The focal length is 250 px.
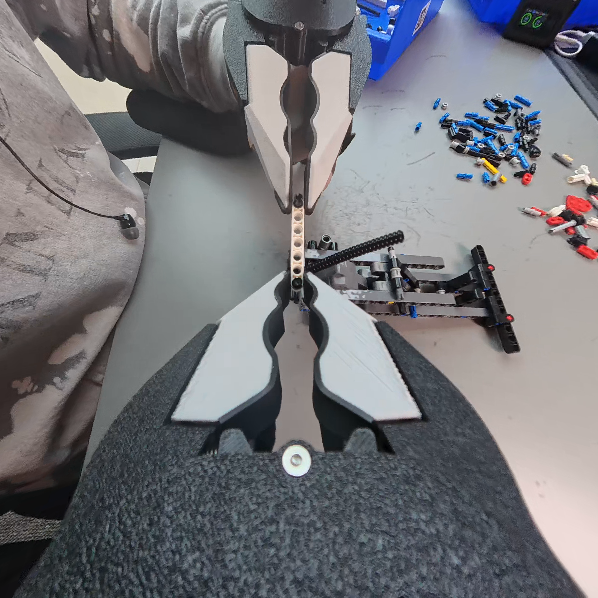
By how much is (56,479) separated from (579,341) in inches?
17.58

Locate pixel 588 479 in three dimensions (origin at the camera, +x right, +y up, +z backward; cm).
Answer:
(20.7, -12.9, -17.9)

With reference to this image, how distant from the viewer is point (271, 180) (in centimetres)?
14.9

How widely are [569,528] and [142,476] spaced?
27.0cm

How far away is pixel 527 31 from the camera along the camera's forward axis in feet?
1.32

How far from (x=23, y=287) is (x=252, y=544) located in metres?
0.20

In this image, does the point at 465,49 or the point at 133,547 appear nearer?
the point at 133,547

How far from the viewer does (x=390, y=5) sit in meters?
0.45

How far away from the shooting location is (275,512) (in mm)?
45

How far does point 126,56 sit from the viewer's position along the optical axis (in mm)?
266

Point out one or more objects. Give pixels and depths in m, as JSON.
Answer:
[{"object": "table", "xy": [226, 200], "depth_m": 0.270}]

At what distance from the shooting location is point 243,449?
2.23 inches

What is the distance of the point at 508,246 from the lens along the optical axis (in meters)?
0.26

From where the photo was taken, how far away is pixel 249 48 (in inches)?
5.96

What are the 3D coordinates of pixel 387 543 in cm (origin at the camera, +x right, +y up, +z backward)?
(1.5, -4.0, -4.1)

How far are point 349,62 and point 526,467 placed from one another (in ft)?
0.99

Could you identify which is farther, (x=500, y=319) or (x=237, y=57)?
(x=500, y=319)

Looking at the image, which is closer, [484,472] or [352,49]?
[484,472]
